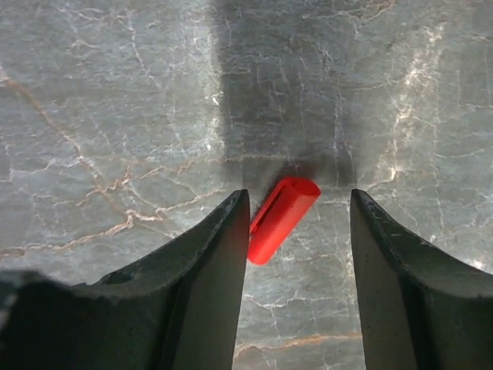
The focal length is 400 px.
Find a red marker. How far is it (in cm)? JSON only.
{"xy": [294, 196], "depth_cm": 14.7}
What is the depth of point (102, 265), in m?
0.175
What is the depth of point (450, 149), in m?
0.147
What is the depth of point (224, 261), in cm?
9.9
